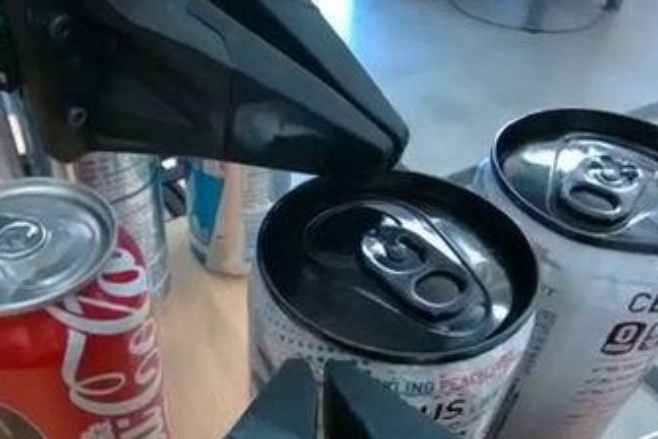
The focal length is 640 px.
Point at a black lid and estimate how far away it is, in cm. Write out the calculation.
Pixel: (394, 258)
Endpoints: (259, 253), (534, 280)
Apparent size = √((534 - 259)² + (280 - 253)²) = 276 px
Physical size ≈ 5.2 cm
Depth = focal length × physical size / apparent size = 640 × 5.2 / 276 = 12.1 cm
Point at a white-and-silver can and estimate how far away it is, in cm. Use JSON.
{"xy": [621, 199], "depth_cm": 13.9}
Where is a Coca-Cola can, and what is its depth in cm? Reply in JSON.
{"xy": [30, 302], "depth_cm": 15.8}
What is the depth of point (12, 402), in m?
0.172
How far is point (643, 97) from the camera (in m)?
2.563
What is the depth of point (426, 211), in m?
0.135
